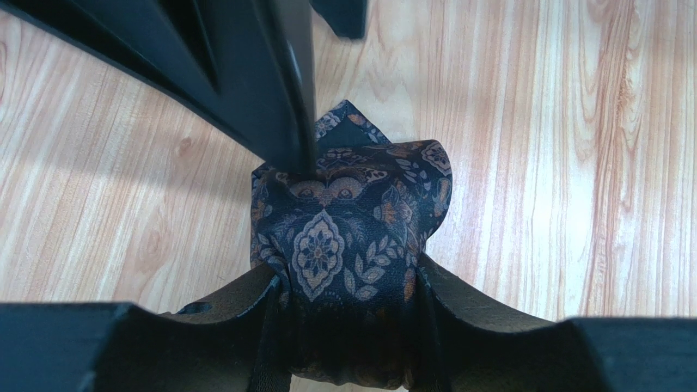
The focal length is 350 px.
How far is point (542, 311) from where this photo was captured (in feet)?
0.504

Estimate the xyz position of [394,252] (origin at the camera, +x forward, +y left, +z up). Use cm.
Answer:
(10.4, -1.2, -1.6)

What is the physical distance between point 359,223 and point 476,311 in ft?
0.138

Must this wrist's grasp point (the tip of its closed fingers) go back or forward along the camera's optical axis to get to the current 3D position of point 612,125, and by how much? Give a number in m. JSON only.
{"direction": "forward", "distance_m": 0.019}

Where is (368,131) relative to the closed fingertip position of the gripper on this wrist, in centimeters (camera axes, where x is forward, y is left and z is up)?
(1.2, -0.8, 5.0)

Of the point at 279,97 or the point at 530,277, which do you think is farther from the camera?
the point at 530,277

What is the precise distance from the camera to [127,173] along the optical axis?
160mm

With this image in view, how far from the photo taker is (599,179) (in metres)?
0.164

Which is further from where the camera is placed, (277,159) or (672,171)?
(672,171)

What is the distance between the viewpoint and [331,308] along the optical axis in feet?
0.333

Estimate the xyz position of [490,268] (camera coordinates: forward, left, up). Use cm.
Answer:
(15.6, -6.1, -3.1)

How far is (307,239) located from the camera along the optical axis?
105 mm

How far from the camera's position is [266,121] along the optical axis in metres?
0.090

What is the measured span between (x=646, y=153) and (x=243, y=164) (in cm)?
19.0

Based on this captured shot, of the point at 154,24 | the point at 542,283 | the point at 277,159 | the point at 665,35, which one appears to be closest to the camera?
the point at 154,24

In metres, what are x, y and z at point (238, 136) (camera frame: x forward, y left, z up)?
(0.097, 0.032, 0.017)

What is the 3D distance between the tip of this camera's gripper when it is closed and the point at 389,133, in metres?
0.055

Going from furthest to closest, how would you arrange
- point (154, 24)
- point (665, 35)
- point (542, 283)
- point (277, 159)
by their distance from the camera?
point (665, 35), point (542, 283), point (277, 159), point (154, 24)

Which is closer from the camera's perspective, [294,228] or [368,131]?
[294,228]

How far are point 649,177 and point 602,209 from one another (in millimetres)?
29

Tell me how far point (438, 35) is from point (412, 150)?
0.080 metres

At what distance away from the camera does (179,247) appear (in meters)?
0.155

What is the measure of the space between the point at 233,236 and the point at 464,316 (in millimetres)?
114

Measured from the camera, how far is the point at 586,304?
0.154m

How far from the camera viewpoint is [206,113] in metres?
0.092

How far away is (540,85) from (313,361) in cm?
16.1

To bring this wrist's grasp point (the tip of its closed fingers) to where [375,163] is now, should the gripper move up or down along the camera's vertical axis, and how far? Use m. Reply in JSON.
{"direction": "up", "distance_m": 0.031}
